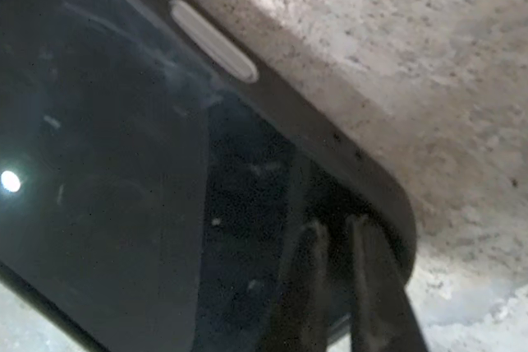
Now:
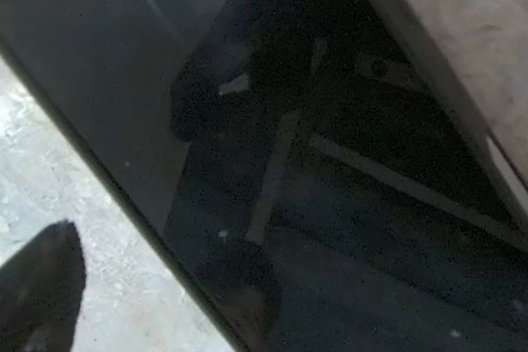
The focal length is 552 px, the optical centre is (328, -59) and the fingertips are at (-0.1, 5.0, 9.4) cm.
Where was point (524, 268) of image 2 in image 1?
[255, 130]
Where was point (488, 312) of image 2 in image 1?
[232, 186]
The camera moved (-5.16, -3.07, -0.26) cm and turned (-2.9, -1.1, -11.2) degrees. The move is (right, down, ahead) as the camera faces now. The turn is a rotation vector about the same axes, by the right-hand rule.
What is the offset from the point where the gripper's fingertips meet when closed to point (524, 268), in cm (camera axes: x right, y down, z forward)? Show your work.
Match in image 1: (255, 130)
Lens distortion: small
With the camera's turn undone = (255, 130) rotated by (2.9, 1.1, 11.2) degrees = (235, 83)
Disparity in x = 235 − 524 = -289 px
Pixels from centre = 235 − 328 = -93 px
Depth = (focal length × move right − pixels from centre × move ahead) ÷ disparity = (552 × (-5.16) − (-93) × (-0.26)) ÷ (-289) = (-2848.32 − 24.18) ÷ (-289) = -2872.5 ÷ (-289) = 9.9 cm
Right of the camera ≈ 3.5 cm
Down from the camera ≈ 5.5 cm
From the fingertips = (right, down, depth) − fingertips = (3.5, 5.5, 9.9) − (-0.1, 5.0, 9.4) = (3.6, 0.5, 0.5) cm
Would closing now pinch that exact spot? maybe
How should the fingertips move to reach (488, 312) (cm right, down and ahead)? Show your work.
Match in image 1: (232, 186)
Lens distortion: small
With the camera's turn undone = (232, 186) rotated by (2.9, 1.1, 11.2) degrees = (203, 131)
Disparity in x = 203 − 488 = -285 px
Pixels from centre = 203 − 328 = -125 px
Depth = (focal length × move right − pixels from centre × move ahead) ÷ disparity = (552 × (-5.16) − (-125) × (-0.26)) ÷ (-285) = (-2848.32 − 32.5) ÷ (-285) = -2880.82 ÷ (-285) = 10.1 cm
Right of the camera ≈ 2.9 cm
Down from the camera ≈ 6.3 cm
From the fingertips = (right, down, depth) − fingertips = (2.9, 6.3, 10.1) − (-0.1, 5.0, 9.4) = (3.0, 1.3, 0.7) cm
Would closing now pinch that exact spot? maybe
